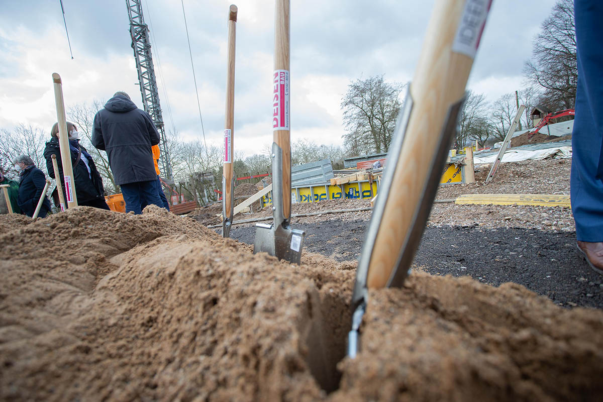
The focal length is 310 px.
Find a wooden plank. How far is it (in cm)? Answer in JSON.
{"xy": [515, 199], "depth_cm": 382.1}
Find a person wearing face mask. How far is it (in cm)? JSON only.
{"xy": [80, 169], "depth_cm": 314.8}
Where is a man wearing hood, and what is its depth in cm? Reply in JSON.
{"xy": [128, 149], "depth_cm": 304.4}
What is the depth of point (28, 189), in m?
3.955
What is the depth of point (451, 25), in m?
0.975
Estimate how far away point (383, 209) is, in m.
1.073
